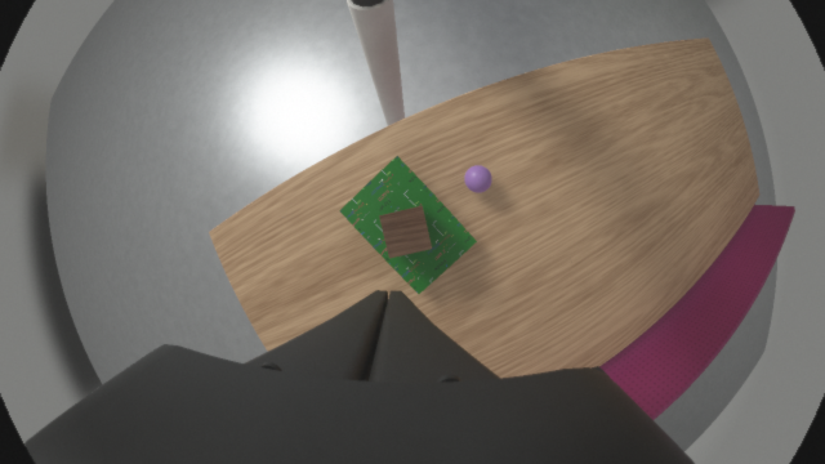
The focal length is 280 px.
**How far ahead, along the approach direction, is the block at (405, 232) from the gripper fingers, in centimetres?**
23.0 centimetres

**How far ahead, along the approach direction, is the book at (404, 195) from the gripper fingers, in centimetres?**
28.9 centimetres

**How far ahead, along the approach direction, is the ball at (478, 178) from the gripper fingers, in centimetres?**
27.7 centimetres

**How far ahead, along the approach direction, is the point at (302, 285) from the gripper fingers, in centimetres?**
31.5 centimetres

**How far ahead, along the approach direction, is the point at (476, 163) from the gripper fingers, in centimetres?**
32.0 centimetres

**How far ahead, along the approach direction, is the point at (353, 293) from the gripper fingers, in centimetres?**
31.4 centimetres

